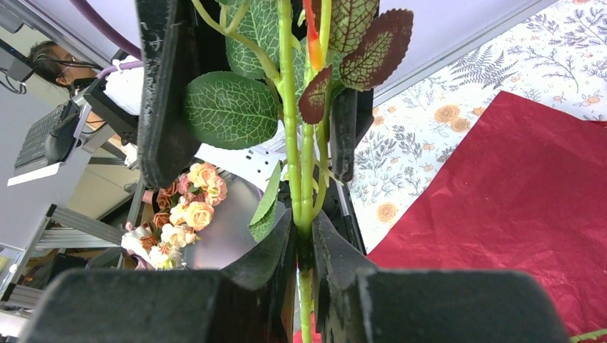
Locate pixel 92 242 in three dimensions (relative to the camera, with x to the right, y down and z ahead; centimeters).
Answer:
(-145.2, 46.0, 208.1)

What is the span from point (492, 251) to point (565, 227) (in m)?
0.088

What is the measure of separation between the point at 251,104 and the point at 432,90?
1.964 feet

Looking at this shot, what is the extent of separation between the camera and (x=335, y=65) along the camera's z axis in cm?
10.4

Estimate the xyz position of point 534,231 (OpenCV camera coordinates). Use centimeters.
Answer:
(29.3, 7.3, 39.4)

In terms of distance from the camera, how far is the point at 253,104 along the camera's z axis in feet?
0.379

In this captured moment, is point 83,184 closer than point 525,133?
No

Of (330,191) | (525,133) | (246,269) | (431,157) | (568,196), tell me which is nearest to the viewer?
(246,269)

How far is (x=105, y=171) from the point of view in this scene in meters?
2.548

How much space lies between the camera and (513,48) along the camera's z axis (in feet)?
1.858

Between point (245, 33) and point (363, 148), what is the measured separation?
55.3 cm

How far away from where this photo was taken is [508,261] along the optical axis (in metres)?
0.397

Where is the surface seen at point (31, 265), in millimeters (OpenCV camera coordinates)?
(-2014, 664, 2246)

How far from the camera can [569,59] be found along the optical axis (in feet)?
1.625

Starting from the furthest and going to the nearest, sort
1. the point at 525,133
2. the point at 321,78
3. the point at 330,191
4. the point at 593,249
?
the point at 330,191 → the point at 525,133 → the point at 593,249 → the point at 321,78

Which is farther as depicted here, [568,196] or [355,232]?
[355,232]

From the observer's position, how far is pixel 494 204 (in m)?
0.435

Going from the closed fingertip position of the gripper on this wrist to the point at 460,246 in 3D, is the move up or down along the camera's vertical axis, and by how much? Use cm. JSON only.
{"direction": "down", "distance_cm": 8.4}

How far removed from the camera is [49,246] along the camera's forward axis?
6.834 ft

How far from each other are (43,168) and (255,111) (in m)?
0.667

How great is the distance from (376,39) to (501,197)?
16.91 inches

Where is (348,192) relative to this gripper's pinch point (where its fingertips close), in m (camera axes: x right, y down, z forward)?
(0.085, 0.017, 0.466)

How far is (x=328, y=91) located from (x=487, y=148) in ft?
1.501

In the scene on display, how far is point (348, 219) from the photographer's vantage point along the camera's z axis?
57.4cm

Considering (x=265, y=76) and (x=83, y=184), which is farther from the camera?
(x=83, y=184)

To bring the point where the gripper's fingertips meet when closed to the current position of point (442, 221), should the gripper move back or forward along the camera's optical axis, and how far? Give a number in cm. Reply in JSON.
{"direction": "forward", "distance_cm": 32.3}

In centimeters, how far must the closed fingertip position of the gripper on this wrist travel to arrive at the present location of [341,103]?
6.3
